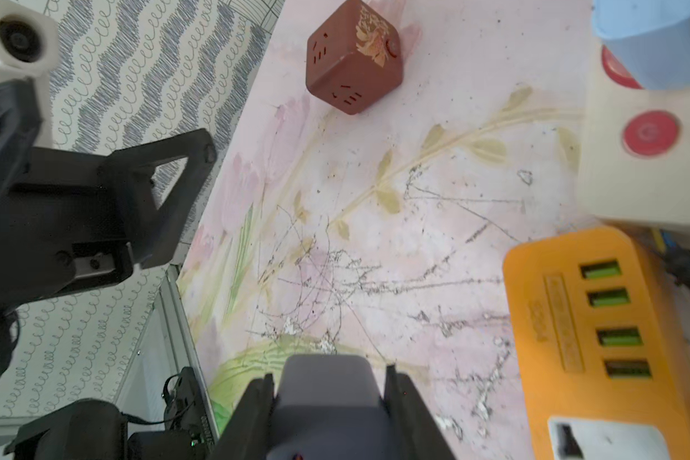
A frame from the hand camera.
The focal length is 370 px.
Estimate the cube socket's real width, not how big it looks in the image. (Unit: centimeters) A rough figure will do. Use a full sentence.
=> The physical width of the cube socket comes out to 8 cm.
